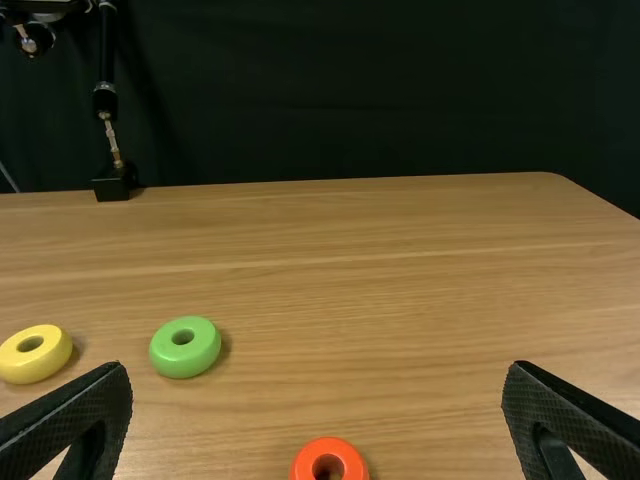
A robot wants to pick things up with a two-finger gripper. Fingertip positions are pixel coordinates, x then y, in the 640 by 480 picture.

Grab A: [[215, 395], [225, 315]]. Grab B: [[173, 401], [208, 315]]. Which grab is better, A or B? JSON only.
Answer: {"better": "B", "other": "slips"}

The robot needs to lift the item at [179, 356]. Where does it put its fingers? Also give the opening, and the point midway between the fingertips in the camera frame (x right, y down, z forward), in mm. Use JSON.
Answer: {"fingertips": [[138, 368], [233, 338]], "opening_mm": 73, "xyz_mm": [-98, 87, 302]}

